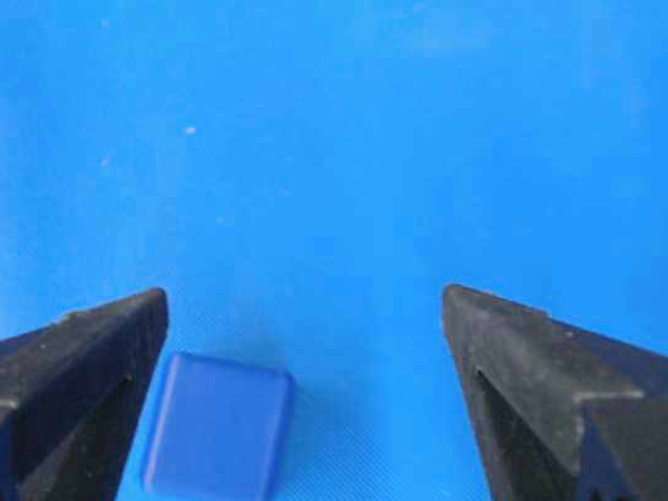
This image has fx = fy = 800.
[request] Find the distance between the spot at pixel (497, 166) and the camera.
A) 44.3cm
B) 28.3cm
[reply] B
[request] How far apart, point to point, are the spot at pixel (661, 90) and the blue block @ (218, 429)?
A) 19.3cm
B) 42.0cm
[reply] A
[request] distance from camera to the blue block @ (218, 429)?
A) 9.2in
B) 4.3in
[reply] A
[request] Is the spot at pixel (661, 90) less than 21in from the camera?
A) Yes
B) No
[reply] A
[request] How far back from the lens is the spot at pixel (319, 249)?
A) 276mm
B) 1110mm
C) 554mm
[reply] A
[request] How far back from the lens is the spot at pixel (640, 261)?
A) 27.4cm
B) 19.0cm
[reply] A
